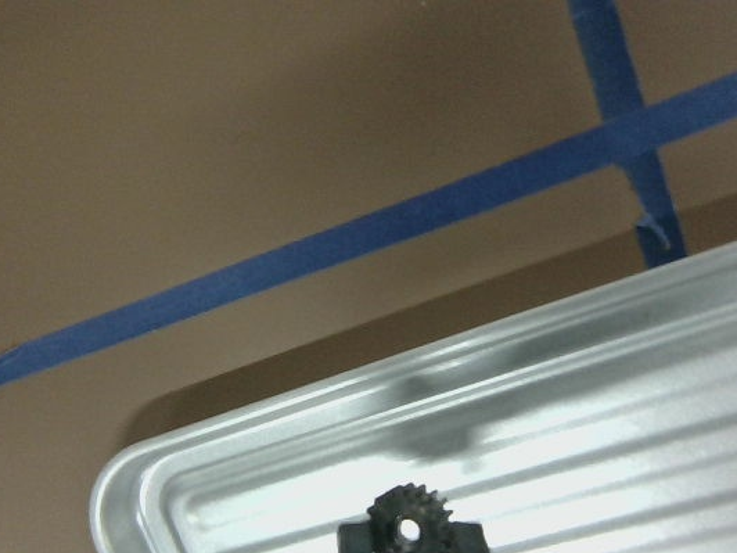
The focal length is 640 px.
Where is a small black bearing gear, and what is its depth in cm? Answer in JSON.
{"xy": [407, 519], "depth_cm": 15.3}
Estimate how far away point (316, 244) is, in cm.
17.5
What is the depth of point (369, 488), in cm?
18.3
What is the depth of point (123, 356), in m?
0.195
